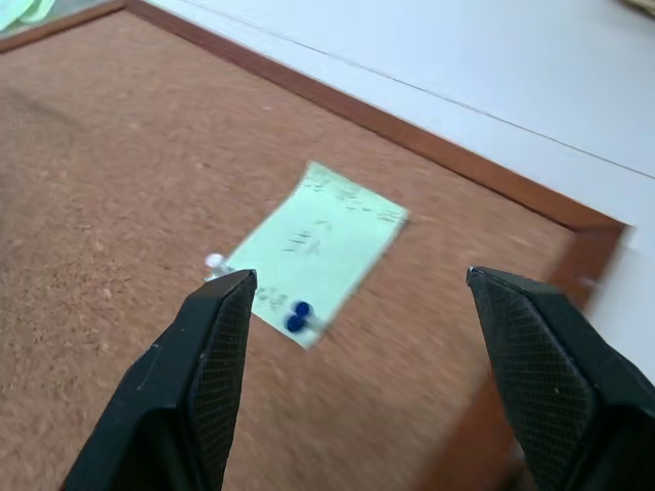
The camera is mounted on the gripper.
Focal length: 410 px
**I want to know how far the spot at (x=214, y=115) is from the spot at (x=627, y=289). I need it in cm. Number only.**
21.8

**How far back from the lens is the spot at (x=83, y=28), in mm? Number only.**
299

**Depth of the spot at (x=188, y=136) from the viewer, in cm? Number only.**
21.7

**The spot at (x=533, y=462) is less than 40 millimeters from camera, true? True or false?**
False

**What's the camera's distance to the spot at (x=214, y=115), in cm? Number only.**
22.9

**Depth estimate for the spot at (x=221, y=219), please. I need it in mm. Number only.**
180

